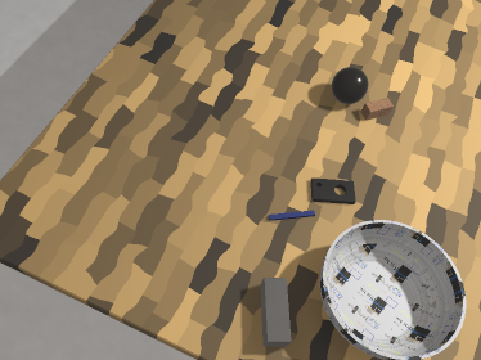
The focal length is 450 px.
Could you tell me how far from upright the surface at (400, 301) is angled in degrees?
around 90 deg

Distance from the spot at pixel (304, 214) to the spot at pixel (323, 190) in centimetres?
around 5.6 cm

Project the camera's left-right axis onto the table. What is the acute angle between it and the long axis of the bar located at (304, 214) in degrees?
around 10 deg

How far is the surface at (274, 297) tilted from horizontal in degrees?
around 0 deg

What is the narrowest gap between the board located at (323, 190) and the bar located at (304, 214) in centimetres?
around 1.9 cm

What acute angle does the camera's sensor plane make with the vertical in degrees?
around 57 deg

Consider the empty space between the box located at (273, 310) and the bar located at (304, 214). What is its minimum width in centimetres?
around 10.8 cm

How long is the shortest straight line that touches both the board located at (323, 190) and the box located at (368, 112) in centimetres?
around 14.7 cm

